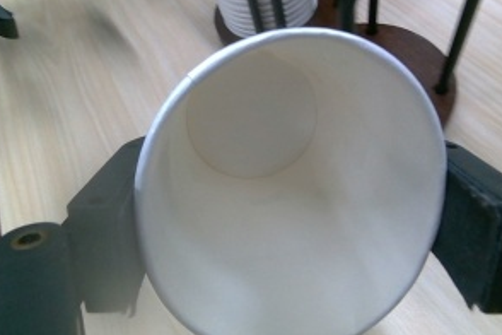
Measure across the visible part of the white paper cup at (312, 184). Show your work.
Physical size ≈ 6.5 cm
Edges: (135, 184), (443, 184)
Size in the image = 443 − 135 = 308 px
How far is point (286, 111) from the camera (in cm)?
13.4
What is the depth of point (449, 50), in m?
0.19
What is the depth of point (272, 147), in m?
0.14
